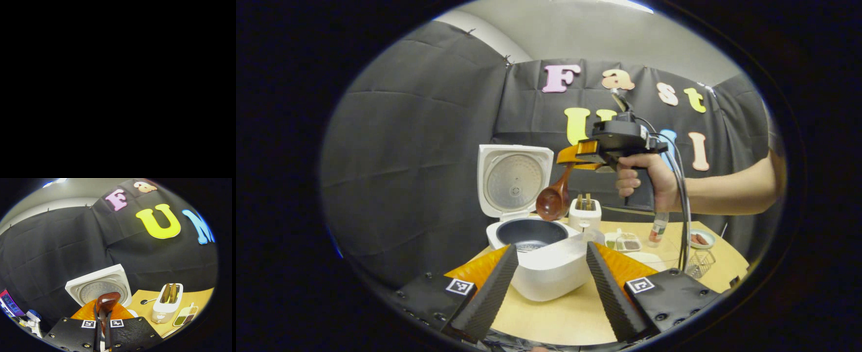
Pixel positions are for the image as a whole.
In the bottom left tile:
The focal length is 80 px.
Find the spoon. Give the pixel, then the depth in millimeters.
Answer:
(106,302), 83 millimeters

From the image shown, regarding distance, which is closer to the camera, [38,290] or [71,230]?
[38,290]

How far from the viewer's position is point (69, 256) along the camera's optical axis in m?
0.663

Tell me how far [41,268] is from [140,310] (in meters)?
0.923

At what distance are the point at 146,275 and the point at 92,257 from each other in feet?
1.871

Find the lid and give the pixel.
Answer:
(101, 288)

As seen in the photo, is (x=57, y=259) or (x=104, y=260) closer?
(x=57, y=259)

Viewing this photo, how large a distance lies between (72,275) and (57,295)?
30.0cm

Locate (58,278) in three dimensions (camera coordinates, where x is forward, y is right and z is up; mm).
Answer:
(592, -541, -145)

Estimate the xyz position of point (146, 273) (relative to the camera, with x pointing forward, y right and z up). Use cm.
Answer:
(63.0, 26.3, -8.3)

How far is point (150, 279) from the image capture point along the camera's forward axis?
619mm

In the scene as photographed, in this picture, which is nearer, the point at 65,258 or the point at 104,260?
the point at 65,258

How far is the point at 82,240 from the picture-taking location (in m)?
0.757

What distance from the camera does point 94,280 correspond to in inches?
9.01

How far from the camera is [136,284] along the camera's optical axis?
701mm

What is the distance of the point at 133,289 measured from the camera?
72.9 cm

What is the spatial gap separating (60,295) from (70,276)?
0.266m

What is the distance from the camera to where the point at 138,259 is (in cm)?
64.9

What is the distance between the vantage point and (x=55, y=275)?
56.8 cm
